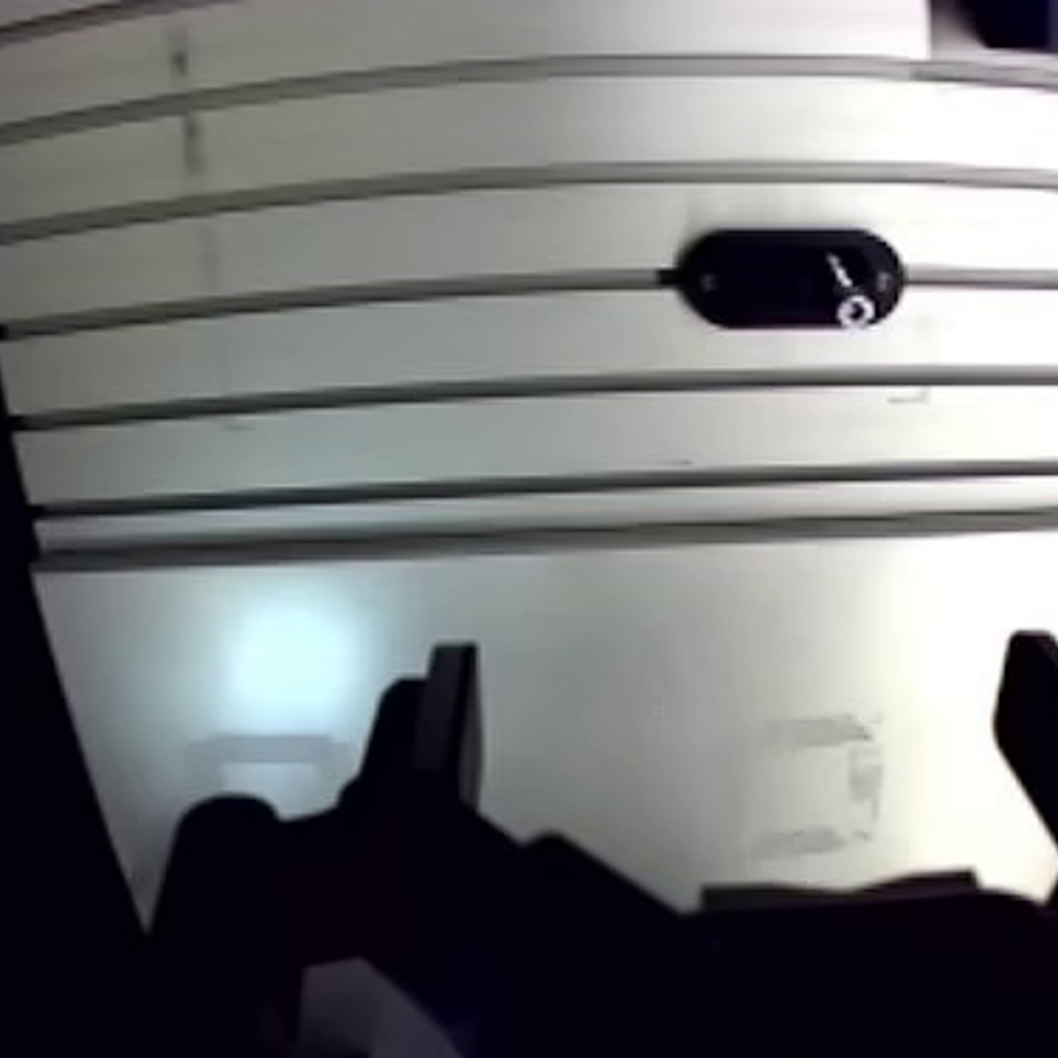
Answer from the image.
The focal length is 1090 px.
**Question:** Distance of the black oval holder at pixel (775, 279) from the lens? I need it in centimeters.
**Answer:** It's about 47.4 cm away.

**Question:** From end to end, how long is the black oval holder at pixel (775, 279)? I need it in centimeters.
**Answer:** That's around 11.4 cm.

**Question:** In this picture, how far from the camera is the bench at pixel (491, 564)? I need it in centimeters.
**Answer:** The camera is 53.5 cm from the bench at pixel (491, 564).

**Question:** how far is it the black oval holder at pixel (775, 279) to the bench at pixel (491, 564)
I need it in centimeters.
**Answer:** Just about 19.5 cm.

